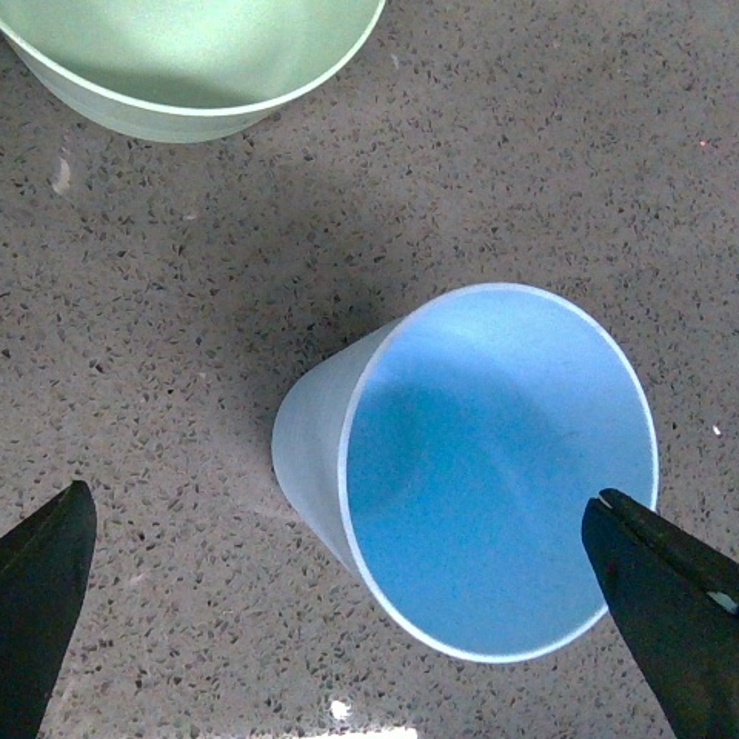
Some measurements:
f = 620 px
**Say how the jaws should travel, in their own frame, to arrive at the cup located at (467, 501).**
45 mm right, 49 mm down and 57 mm forward

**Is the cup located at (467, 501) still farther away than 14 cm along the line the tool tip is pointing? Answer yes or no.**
No

